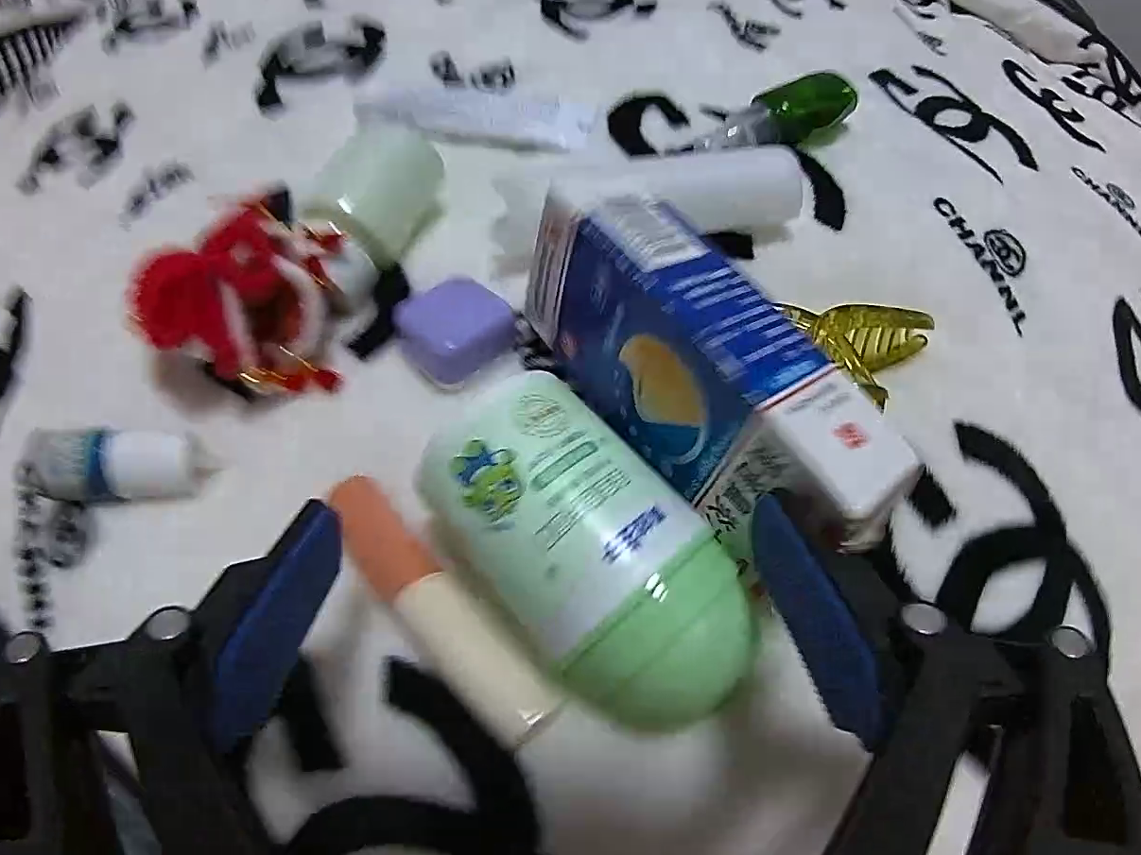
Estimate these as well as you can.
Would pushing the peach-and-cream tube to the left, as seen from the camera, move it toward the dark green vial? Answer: no
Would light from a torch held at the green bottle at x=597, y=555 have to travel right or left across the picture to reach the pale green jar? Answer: left
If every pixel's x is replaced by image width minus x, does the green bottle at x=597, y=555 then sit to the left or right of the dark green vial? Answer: right
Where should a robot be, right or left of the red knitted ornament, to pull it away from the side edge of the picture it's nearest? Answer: right
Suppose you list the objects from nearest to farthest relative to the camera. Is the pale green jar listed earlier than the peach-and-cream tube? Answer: no
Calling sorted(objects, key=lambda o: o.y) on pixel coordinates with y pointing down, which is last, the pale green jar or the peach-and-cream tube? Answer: the peach-and-cream tube
